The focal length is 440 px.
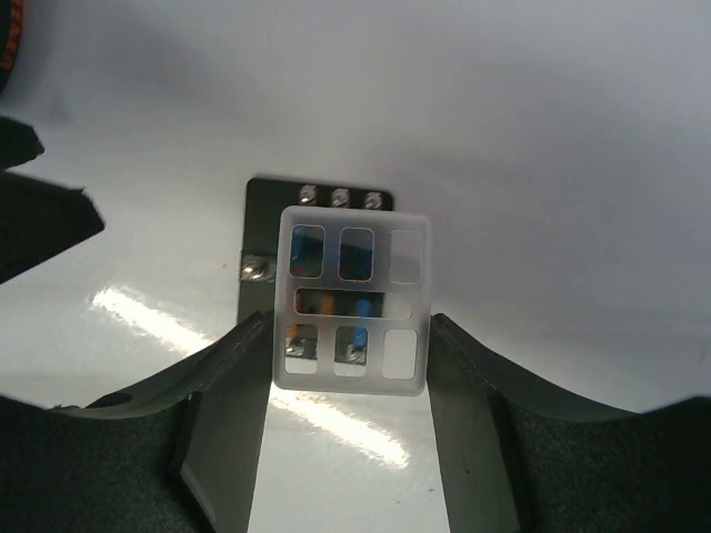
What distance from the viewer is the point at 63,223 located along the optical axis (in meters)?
0.12

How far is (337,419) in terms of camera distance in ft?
0.75

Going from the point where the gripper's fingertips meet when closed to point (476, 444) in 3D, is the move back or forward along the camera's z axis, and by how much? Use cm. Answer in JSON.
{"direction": "back", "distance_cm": 6.1}

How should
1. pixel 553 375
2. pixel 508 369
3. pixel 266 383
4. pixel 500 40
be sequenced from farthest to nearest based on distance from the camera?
pixel 553 375, pixel 500 40, pixel 266 383, pixel 508 369

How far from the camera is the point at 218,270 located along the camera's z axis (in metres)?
0.22

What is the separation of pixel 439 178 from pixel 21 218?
16.2 centimetres

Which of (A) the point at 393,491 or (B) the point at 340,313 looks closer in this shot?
(B) the point at 340,313

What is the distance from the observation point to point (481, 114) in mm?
205

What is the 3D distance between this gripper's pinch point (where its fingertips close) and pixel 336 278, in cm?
1.9

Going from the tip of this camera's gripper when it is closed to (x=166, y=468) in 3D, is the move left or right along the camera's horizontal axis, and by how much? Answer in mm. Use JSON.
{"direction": "left", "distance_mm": 22}

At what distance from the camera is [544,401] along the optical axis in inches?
2.92

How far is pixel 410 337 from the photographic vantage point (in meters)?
0.14

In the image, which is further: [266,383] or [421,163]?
[421,163]

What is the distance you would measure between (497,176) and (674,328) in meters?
0.12

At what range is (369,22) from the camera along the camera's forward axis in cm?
20.1

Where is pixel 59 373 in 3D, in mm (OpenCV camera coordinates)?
(-160, 56, 230)

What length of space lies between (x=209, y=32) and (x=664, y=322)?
10.37 inches

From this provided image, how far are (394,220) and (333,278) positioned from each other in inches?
1.05

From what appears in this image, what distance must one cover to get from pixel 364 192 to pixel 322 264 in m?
0.08

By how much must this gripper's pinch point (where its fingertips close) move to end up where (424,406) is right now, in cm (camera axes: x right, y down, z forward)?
(4.0, 5.3, 7.6)

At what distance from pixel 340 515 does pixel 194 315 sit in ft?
0.44

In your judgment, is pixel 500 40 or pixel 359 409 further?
pixel 359 409

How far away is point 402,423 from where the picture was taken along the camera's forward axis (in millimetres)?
227

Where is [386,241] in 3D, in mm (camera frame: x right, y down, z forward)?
(9, -9, 138)

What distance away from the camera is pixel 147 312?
0.731ft

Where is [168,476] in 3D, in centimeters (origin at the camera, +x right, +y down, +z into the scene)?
(-2.8, 3.0, 6.3)

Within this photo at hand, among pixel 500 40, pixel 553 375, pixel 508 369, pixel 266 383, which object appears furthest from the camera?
pixel 553 375
